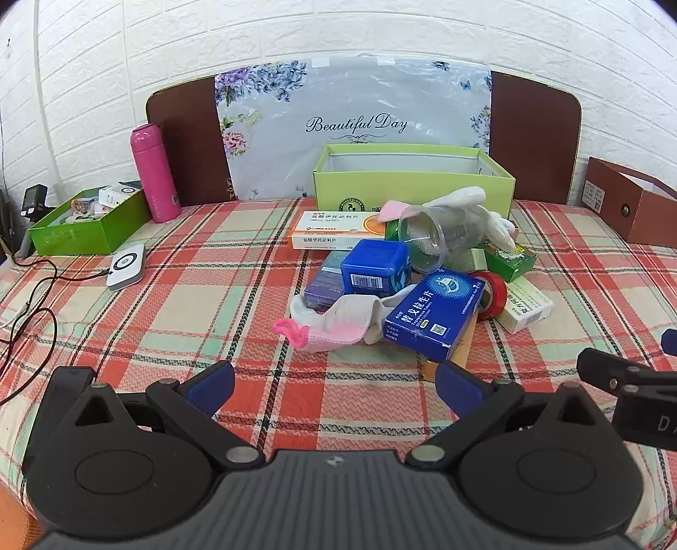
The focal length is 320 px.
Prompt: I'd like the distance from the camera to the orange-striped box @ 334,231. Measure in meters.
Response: 0.365 m.

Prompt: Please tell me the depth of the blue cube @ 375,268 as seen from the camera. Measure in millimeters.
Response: 278 mm.

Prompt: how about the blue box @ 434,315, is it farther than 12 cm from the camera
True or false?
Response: True.

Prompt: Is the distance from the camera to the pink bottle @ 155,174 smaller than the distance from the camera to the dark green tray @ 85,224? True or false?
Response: False.

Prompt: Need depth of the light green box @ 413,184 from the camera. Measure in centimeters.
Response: 38.7 cm.

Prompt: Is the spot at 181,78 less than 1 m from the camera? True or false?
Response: True.

